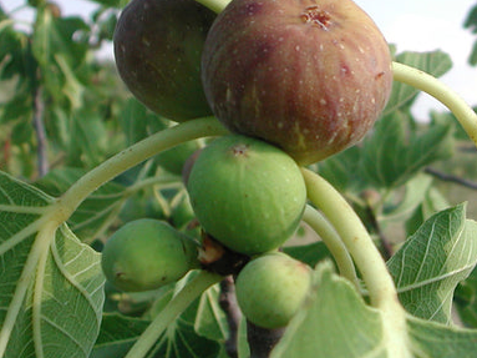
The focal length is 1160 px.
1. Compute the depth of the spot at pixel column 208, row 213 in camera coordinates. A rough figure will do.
About 28cm.
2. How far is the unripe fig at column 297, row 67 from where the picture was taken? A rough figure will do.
About 28cm.
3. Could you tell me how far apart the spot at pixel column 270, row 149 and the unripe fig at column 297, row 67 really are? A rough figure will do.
About 2cm.
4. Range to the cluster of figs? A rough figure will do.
About 28cm.
